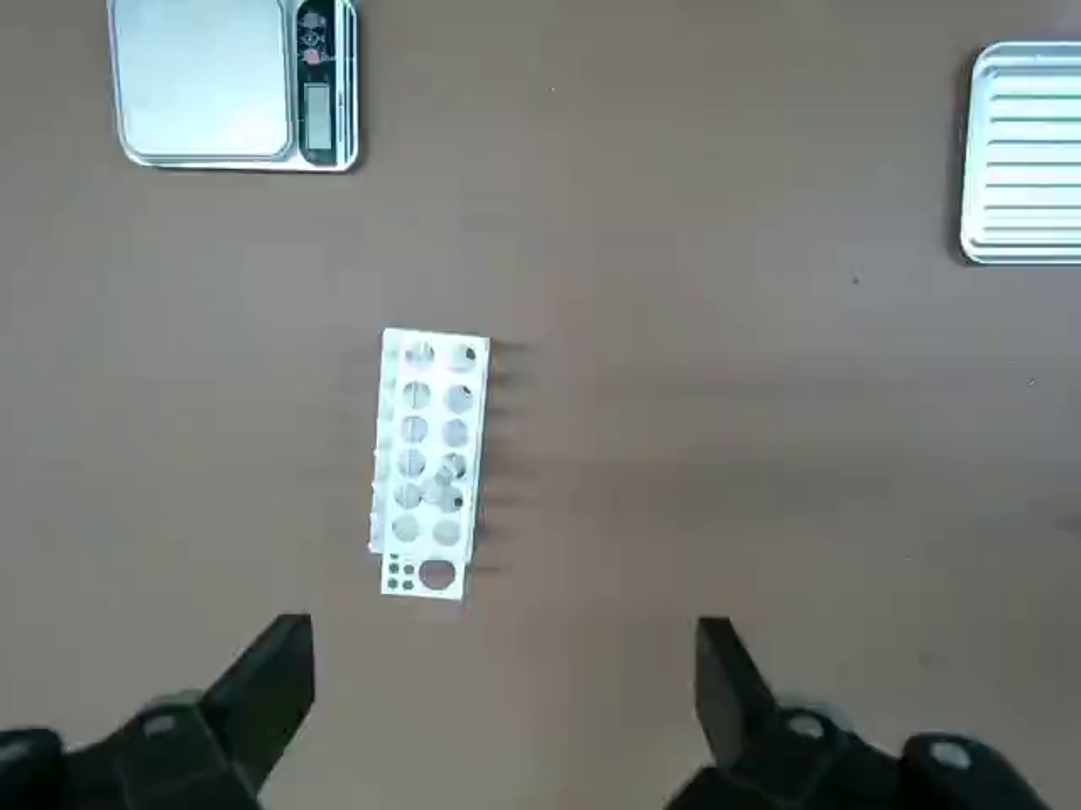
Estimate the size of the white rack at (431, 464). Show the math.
Real size ≈ 22.2 cm
Opposite edges: (420, 596), (437, 332)
Size in the image = √((437 − 420)² + (596 − 332)²) = 265 px
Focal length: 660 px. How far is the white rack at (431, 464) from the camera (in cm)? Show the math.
Distance = focal length × real size / size in the image = 660 × 22.2 / 265 = 55.3 cm
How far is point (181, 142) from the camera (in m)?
0.56
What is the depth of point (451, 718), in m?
0.67
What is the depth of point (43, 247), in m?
0.60
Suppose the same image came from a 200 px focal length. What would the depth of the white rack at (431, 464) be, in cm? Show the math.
Distance = focal length × real size / size in the image = 200 × 22.2 / 265 = 16.8 cm
